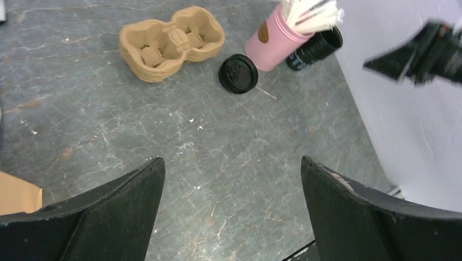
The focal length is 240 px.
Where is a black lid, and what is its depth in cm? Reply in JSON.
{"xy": [238, 73], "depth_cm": 56.8}
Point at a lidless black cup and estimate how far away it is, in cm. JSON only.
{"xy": [324, 43], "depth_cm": 58.5}
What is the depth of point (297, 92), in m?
0.69
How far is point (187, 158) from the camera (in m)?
0.48
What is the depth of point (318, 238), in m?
0.12
